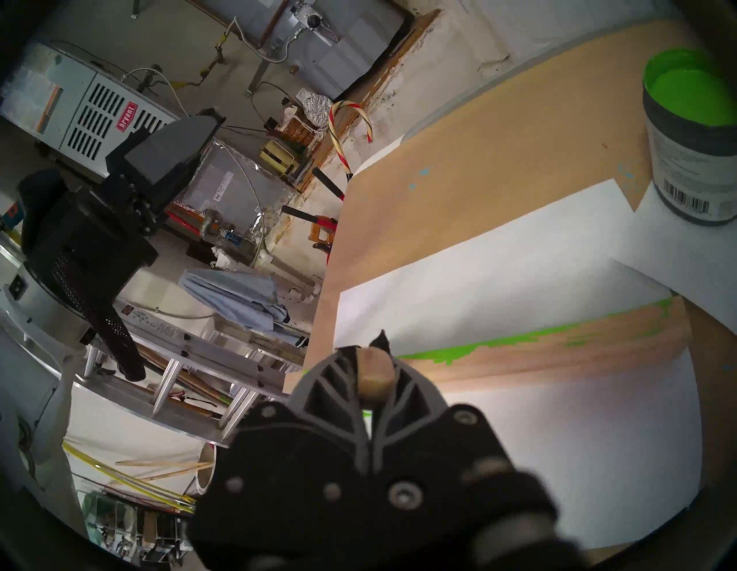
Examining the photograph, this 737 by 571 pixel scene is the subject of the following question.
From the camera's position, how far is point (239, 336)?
1292 mm

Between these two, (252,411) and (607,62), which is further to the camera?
(607,62)

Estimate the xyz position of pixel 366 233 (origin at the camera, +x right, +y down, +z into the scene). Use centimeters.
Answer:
(0.2, -5.8, 35.8)

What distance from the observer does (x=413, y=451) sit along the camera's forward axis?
6.3cm

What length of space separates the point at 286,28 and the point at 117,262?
1477 mm

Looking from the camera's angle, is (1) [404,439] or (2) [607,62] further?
(2) [607,62]

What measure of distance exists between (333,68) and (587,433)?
5.184ft

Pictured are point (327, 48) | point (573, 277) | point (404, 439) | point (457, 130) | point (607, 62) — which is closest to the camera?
point (404, 439)

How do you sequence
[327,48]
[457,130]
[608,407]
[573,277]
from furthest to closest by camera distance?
[327,48]
[457,130]
[573,277]
[608,407]

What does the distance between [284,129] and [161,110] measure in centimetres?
61.2

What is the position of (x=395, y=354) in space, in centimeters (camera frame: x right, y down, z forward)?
(2.6, 6.5, 23.7)

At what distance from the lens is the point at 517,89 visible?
267 mm

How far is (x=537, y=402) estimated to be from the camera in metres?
0.15

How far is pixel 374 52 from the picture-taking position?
3.857ft

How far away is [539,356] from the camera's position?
127 millimetres

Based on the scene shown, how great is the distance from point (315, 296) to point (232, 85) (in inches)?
54.36

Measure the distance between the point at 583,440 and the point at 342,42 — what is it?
1.50m

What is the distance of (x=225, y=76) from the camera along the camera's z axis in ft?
4.88

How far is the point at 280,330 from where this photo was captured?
1161 millimetres

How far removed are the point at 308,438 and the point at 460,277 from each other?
18.8 cm

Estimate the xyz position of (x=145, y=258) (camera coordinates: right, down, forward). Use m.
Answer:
(-0.161, -0.015, 0.187)

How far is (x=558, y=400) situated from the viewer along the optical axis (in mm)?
140

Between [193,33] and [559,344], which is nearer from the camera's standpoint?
[559,344]
